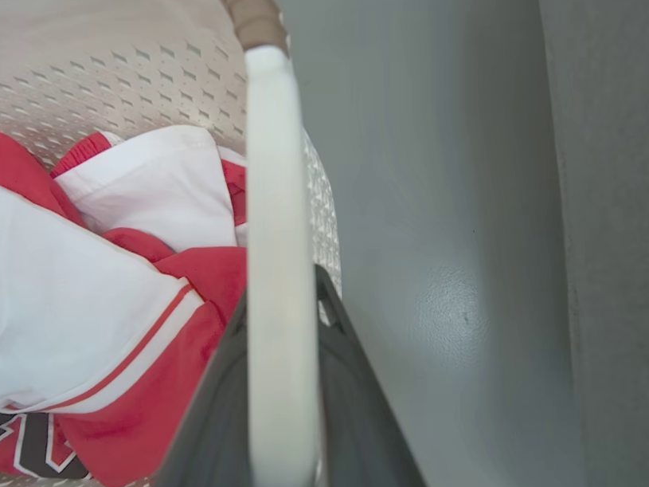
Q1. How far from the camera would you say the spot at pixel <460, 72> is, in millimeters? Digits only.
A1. 226

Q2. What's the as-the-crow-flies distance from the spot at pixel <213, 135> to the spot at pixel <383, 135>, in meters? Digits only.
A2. 0.099

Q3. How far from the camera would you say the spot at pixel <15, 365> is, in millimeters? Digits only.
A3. 177

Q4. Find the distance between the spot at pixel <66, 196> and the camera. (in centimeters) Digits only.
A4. 19.4

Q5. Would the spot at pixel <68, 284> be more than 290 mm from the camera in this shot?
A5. no

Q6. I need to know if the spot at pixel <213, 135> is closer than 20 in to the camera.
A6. yes

